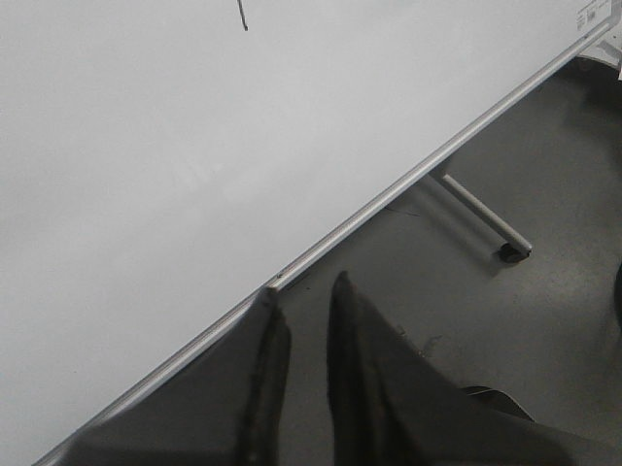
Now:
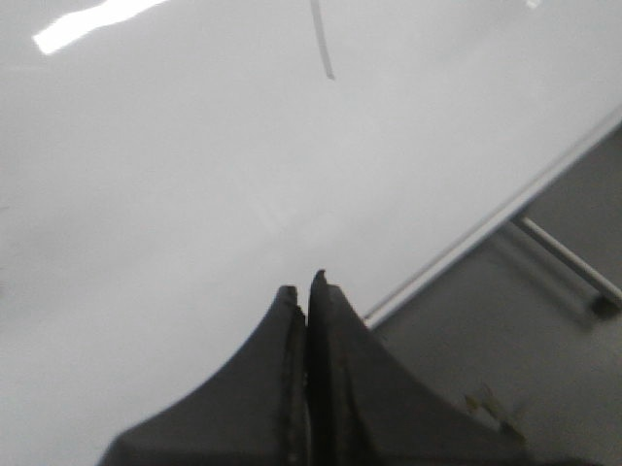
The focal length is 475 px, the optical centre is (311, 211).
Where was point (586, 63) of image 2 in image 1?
[503, 24]
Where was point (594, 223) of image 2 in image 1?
[505, 176]
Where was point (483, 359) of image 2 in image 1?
[400, 304]
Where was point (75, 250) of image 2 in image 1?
out of view
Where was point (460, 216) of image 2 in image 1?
[378, 174]
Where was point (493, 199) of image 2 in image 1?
[410, 158]
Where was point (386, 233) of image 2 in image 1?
[305, 192]
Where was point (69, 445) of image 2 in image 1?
out of view
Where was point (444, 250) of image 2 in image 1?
[363, 208]
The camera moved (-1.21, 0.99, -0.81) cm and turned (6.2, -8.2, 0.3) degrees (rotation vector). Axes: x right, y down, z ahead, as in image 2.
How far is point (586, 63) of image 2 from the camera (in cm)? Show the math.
Match in image 1: (503, 24)
Lens distortion: small
Without the rotation = (503, 24) rotated by (-6.2, 8.2, -0.3) degrees = (578, 69)
Disparity in x = 578 - 586 = -8 px, too small to triangulate
Depth ≈ 52.8 cm
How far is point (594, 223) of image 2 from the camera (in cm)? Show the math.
Match in image 1: (505, 176)
Lens distortion: small
Without the rotation = (505, 176) rotated by (-6.2, 8.2, -0.3) degrees = (589, 226)
Disparity in x = 589 - 594 = -5 px, too small to triangulate
Depth ≈ 134.3 cm
